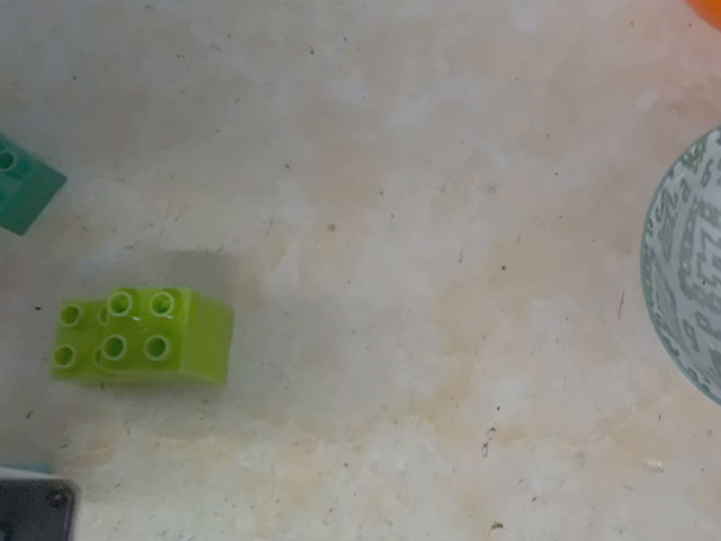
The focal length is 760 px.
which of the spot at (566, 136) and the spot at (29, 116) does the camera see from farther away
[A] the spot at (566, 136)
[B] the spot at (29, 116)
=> [B] the spot at (29, 116)
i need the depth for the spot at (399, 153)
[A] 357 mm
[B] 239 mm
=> [A] 357 mm
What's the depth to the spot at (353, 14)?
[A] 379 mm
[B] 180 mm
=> [A] 379 mm
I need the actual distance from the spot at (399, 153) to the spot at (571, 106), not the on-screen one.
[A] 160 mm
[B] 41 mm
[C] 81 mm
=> [C] 81 mm
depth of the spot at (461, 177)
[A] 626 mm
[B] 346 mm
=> [B] 346 mm
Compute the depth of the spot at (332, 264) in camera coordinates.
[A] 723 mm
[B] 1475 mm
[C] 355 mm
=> [C] 355 mm
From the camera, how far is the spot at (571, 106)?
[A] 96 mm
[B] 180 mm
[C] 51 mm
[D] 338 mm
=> [D] 338 mm
